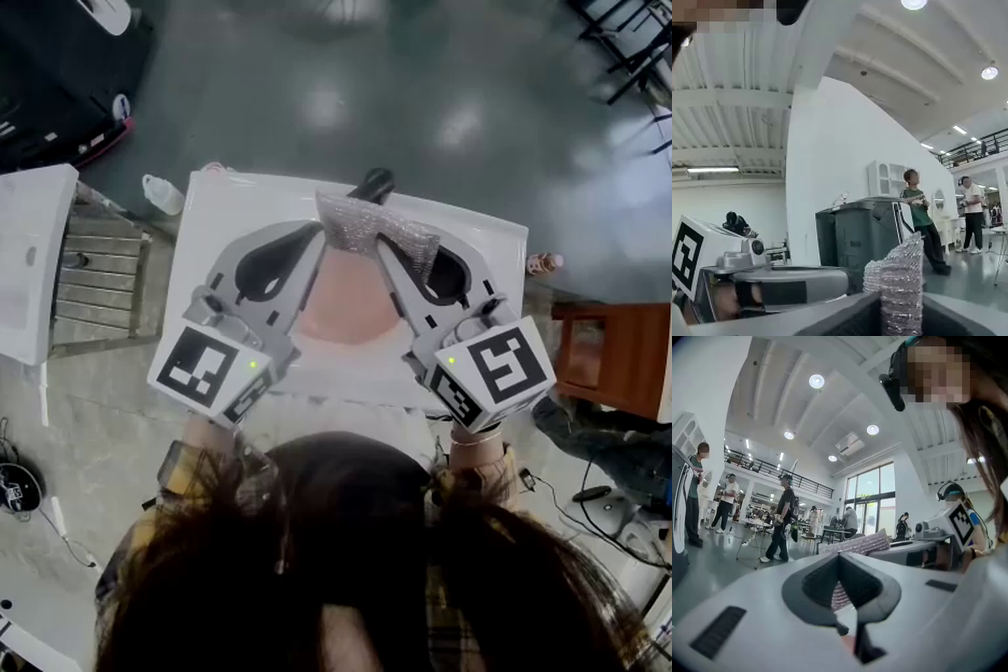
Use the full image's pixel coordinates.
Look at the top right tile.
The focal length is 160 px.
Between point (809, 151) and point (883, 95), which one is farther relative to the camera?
point (883, 95)

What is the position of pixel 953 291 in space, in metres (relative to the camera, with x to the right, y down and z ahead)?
(1.097, 1.252, 1.061)

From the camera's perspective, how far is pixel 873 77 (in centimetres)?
554.3

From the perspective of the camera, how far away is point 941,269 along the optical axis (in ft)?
5.391

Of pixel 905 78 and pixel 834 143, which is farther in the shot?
pixel 905 78

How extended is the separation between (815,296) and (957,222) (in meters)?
3.949

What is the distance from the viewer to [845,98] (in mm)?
3176

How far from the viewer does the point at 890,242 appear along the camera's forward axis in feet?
3.727

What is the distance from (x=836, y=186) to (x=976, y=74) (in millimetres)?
6576

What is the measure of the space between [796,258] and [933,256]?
173.9 cm

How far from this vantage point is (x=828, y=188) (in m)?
2.409

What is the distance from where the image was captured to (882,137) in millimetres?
3208

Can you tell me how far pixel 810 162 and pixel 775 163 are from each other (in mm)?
2847

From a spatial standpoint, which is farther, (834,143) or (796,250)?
(834,143)

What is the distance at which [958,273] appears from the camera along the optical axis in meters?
1.428

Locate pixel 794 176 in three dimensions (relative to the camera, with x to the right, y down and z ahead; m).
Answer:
(-0.419, 0.065, 1.577)

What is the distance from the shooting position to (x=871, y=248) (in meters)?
1.090

